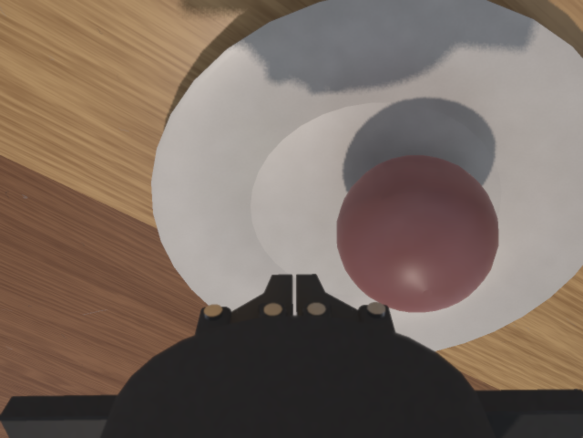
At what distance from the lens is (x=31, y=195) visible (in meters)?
0.24

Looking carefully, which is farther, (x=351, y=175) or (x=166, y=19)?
(x=351, y=175)

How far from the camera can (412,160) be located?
0.599 ft

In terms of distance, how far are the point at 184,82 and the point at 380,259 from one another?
0.367ft

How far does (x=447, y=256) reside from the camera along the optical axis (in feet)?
0.54

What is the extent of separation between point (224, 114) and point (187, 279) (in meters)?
0.10

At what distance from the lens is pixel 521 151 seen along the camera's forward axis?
20.2cm

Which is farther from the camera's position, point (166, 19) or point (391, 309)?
point (391, 309)

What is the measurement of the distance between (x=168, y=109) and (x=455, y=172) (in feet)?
0.41

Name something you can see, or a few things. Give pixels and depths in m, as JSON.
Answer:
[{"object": "ball", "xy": [417, 234], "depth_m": 0.164}, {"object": "plate", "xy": [360, 109], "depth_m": 0.198}]

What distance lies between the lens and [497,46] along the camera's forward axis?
0.552ft

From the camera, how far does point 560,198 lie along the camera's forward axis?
213 millimetres

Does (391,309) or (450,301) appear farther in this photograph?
(391,309)

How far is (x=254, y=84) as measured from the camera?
18.4 cm

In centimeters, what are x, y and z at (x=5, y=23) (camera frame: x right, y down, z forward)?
(-11.6, -7.9, 18.6)

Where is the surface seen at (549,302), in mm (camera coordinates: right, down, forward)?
(155, 50, 276)

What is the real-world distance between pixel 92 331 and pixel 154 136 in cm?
17.4

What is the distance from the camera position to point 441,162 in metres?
0.18
